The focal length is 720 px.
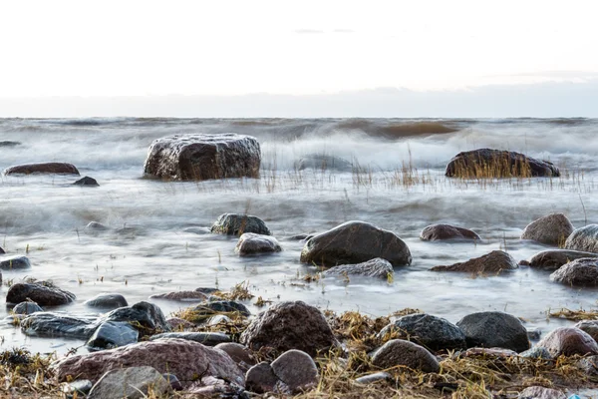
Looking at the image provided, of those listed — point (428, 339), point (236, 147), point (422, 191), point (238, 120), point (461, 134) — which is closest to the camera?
point (428, 339)

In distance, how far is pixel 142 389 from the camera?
9.77ft

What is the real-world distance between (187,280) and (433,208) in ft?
17.9

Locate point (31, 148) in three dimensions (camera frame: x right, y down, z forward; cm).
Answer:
(-951, -182, 2566)

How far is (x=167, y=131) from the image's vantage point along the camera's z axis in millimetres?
28328

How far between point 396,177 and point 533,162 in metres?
3.71

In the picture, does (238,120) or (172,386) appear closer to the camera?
(172,386)

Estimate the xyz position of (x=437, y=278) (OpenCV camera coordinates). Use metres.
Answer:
(1.20, 0.69, 6.27)

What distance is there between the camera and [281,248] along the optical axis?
768 cm

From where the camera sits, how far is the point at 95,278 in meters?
6.25

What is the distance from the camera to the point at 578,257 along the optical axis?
6688 mm

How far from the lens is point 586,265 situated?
5938 mm

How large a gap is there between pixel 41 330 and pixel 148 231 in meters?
5.09

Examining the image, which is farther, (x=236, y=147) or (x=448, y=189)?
(x=236, y=147)

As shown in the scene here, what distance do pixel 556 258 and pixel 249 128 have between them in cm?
2268

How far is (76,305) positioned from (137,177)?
1162cm

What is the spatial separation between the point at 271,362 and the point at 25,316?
6.01 ft

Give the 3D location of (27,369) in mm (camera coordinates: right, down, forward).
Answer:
(-1316, 823, 3498)

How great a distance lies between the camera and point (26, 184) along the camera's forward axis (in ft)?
46.2

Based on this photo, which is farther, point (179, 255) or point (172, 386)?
point (179, 255)

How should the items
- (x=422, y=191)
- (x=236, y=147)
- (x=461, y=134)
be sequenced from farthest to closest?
(x=461, y=134) → (x=236, y=147) → (x=422, y=191)

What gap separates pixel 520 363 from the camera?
11.9 ft

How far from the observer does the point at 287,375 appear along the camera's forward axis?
3.29 metres
